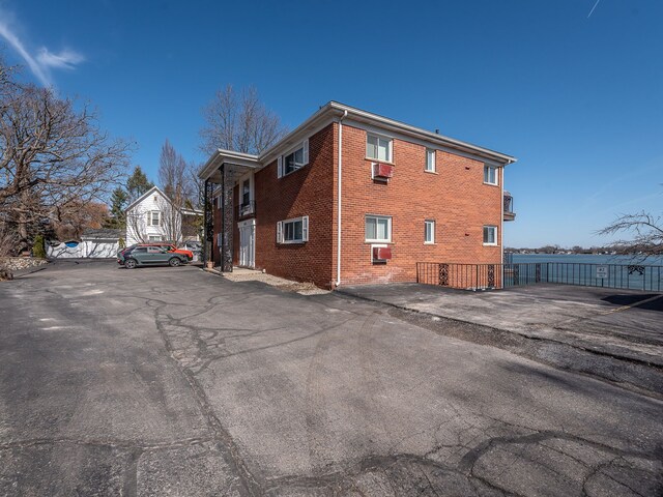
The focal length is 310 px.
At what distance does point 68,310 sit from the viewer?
7.77m

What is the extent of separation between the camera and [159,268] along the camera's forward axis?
2069 centimetres

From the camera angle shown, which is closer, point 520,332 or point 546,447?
point 546,447

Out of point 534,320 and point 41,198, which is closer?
point 534,320

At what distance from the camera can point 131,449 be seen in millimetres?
2428

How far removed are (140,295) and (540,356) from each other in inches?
416

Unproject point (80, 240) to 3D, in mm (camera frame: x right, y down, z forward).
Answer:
(-30480, -943, 37938)

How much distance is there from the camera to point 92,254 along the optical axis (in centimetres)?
3891

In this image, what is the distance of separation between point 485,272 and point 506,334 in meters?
11.3

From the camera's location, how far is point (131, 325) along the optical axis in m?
6.24

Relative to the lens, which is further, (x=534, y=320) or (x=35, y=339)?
(x=534, y=320)

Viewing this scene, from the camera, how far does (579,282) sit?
47.9ft

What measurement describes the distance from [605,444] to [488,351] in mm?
2291

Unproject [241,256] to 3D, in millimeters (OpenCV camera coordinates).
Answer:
(-5539, 480, 19328)

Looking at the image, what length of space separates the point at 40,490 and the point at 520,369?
4869 mm

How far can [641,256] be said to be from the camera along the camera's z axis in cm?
801

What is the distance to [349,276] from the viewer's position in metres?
11.1

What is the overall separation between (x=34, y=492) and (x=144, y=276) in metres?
15.4

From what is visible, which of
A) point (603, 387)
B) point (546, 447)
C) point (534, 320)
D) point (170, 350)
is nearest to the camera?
point (546, 447)

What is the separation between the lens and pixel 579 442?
257 centimetres

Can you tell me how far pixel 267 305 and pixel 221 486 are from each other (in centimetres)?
625

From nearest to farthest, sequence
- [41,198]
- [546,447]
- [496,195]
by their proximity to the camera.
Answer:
[546,447] < [496,195] < [41,198]

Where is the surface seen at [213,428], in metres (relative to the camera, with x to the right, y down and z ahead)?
(-1.03, 1.58, 2.75)
